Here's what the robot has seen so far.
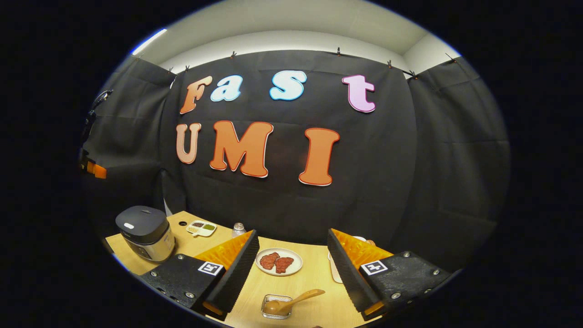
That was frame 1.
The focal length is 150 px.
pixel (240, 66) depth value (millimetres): 705
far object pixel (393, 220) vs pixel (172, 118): pixel (172, 118)
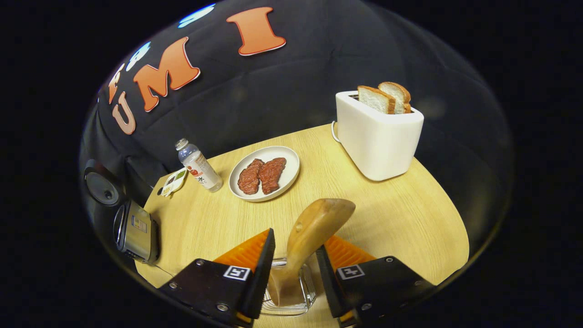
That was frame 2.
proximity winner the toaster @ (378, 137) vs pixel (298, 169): toaster @ (378, 137)
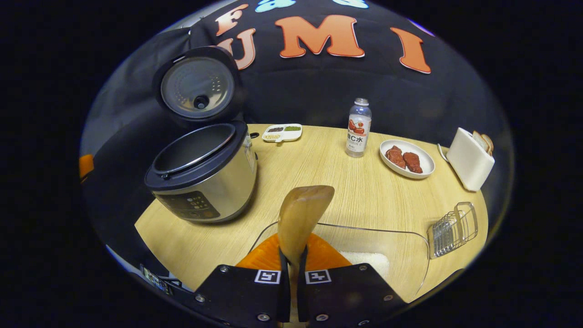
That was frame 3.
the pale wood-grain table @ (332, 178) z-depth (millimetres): 365
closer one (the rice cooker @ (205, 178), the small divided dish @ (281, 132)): rice cooker
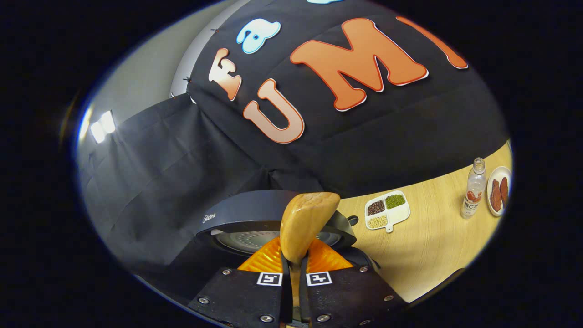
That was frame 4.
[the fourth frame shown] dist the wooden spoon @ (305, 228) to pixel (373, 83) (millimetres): 475
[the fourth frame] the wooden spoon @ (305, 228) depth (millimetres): 87
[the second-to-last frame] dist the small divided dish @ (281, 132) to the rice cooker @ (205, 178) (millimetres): 463
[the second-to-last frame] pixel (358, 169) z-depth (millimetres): 380
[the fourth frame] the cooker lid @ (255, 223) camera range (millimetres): 118
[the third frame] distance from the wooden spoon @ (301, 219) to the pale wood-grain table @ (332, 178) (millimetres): 292
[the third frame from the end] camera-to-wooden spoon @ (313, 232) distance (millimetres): 91
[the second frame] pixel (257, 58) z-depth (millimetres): 355
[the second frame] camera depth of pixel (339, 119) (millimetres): 358
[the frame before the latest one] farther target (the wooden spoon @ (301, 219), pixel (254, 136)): pixel (254, 136)
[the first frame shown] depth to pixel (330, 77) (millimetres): 659
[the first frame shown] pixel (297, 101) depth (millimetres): 692
